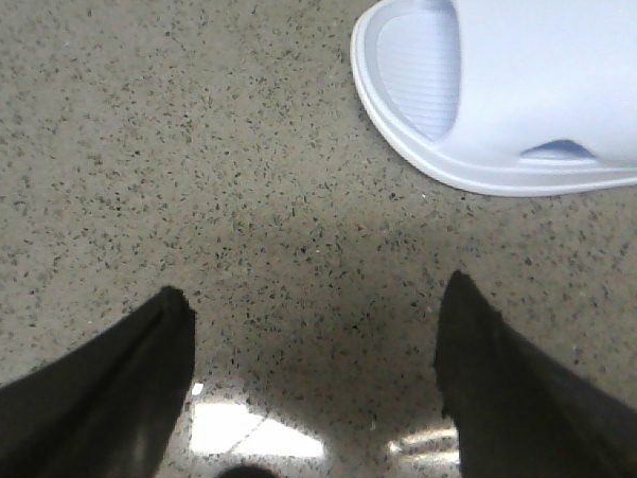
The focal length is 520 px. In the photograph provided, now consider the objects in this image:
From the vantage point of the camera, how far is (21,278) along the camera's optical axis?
0.845 ft

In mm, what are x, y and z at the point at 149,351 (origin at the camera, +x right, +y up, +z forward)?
(-29, -19, 92)

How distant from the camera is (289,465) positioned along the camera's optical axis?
0.228 m

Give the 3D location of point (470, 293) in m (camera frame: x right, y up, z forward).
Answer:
(0.032, -0.011, 0.110)

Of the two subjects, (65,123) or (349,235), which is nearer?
(349,235)

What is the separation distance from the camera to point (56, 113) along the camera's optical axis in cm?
27.7

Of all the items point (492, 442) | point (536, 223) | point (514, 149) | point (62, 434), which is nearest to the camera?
point (62, 434)

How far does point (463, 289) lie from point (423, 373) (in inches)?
5.15

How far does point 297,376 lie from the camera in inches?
9.28

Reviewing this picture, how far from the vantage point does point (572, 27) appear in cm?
20.8

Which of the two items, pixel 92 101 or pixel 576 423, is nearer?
pixel 576 423

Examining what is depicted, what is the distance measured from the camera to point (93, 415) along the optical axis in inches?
2.96

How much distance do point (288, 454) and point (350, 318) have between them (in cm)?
6.3

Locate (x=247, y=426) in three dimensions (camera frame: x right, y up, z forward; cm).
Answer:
(-3.1, -8.2, 23.3)

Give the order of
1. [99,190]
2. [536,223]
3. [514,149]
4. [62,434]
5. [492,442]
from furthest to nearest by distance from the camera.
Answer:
[99,190], [536,223], [514,149], [492,442], [62,434]

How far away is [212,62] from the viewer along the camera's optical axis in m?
0.277

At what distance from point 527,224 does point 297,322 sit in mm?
117

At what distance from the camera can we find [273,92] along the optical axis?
0.270m

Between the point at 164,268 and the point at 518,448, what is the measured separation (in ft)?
0.656

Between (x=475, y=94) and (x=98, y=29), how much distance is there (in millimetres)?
209

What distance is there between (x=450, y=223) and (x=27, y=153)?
0.721 ft

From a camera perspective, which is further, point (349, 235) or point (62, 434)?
point (349, 235)

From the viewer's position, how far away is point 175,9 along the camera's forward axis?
28.7cm
